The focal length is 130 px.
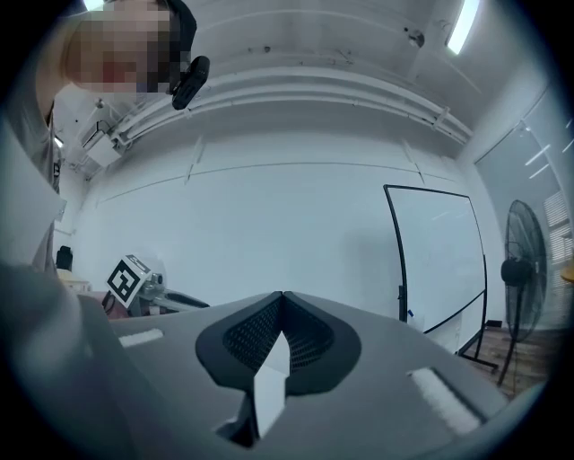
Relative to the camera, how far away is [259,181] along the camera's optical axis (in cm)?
107.5

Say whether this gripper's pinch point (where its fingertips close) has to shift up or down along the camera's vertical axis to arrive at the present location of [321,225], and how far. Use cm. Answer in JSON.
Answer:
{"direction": "up", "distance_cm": 6.1}

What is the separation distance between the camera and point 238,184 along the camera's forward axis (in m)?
1.08

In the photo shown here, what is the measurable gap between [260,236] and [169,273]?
0.85 metres

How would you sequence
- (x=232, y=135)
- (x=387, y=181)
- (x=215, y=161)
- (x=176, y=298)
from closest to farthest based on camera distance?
(x=176, y=298)
(x=387, y=181)
(x=215, y=161)
(x=232, y=135)

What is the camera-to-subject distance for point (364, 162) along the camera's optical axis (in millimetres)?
1110

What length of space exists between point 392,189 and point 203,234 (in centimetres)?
134.2

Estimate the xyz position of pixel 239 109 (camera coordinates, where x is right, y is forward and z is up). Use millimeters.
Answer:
(-646, 1499, 1658)

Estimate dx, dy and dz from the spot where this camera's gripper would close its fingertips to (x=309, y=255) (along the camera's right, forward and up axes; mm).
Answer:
(167, 779, -137)

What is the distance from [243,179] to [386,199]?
1.23 meters

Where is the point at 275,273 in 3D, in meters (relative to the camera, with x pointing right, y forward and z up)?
(-0.066, 0.861, -0.304)

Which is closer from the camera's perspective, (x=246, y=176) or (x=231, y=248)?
(x=231, y=248)

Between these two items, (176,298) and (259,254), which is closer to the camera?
(176,298)

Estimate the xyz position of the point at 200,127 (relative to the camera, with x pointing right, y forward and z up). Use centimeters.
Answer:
(-116.4, 141.9, 136.2)

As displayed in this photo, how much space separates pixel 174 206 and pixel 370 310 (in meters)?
1.82

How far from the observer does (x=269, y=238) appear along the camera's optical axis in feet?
3.06

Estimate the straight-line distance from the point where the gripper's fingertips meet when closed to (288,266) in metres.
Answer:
0.79

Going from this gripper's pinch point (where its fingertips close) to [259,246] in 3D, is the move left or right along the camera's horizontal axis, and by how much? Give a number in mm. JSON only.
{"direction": "left", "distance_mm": 174}

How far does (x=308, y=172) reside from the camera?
1.08 meters

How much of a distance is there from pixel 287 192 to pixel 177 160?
1.40 m

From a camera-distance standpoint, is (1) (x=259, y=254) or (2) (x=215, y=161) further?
(2) (x=215, y=161)

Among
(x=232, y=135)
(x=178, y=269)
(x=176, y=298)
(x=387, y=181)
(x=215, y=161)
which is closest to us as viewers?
(x=176, y=298)

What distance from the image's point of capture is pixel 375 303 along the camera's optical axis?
761 millimetres

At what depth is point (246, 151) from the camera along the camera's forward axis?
1.20m

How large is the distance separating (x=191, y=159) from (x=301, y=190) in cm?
125.2

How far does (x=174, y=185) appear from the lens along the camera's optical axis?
3.718ft

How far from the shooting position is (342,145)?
1178mm
